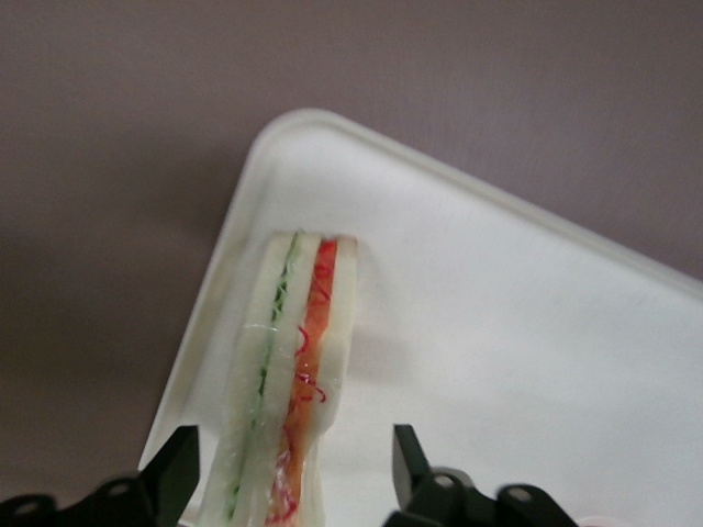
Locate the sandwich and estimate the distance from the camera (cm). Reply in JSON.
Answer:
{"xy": [287, 372], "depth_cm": 18.8}

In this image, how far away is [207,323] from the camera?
9.63 inches

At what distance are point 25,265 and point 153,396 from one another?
104 millimetres

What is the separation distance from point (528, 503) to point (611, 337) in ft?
0.601

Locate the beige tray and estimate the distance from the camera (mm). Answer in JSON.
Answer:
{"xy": [517, 328], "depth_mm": 245}

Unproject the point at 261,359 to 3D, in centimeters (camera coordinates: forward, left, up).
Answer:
(19.1, 4.1, -4.1)

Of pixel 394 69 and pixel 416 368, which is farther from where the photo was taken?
pixel 416 368

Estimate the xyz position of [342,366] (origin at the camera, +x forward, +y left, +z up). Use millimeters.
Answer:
(198, 6, -45)

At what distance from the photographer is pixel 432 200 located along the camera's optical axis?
22.8cm

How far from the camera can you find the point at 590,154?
0.731ft

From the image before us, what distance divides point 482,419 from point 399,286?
10.0 centimetres

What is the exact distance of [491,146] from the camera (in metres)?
0.222

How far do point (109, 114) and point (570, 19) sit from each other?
0.238m

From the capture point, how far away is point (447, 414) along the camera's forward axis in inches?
10.14

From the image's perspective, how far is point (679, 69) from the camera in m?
0.213

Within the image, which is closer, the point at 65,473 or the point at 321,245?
the point at 321,245

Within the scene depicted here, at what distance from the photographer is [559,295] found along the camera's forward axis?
0.790ft

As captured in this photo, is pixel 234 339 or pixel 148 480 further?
pixel 234 339

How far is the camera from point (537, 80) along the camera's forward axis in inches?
8.45
